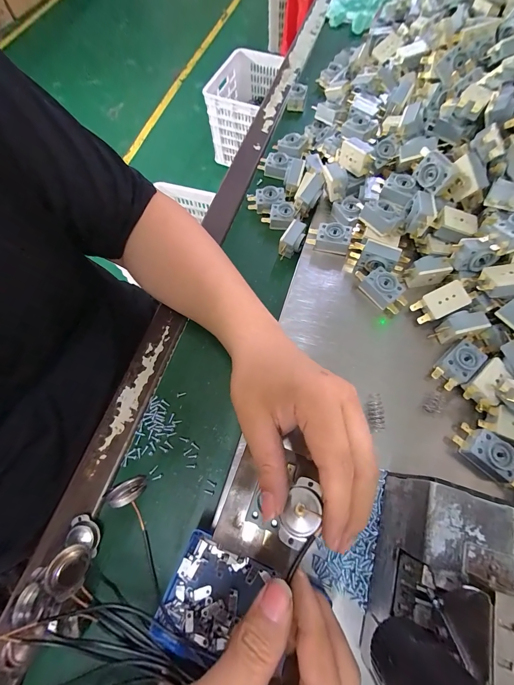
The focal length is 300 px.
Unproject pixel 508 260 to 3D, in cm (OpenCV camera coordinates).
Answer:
(24.0, -7.9, 28.3)

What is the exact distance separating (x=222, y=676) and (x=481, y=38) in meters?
0.638

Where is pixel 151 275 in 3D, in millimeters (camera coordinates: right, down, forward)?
(-109, -70, 306)

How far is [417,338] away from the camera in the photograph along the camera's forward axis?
1.007 feet

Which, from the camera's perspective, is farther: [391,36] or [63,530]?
[391,36]

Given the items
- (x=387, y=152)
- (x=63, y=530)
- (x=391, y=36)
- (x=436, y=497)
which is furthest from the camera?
(x=391, y=36)

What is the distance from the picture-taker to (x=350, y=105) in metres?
0.418

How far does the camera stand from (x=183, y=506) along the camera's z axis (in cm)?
26.8

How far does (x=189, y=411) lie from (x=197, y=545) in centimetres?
11.3

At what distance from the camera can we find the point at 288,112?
482 mm

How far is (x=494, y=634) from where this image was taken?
13.6 centimetres

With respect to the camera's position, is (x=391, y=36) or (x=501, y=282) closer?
(x=501, y=282)

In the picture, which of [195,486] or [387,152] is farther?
[387,152]

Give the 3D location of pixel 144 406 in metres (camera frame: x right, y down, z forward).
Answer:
(-0.115, 0.065, 0.301)

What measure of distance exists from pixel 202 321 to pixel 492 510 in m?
0.255

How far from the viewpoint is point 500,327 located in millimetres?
282

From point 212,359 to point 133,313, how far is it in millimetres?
143

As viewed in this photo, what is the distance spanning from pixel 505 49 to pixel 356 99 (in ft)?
0.534

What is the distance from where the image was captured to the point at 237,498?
22.6cm

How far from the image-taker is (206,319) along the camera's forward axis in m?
0.284

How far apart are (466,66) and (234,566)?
56.9 cm

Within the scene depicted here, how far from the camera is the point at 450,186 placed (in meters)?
0.308

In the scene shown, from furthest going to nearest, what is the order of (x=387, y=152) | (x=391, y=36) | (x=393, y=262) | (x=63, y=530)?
(x=391, y=36)
(x=387, y=152)
(x=393, y=262)
(x=63, y=530)
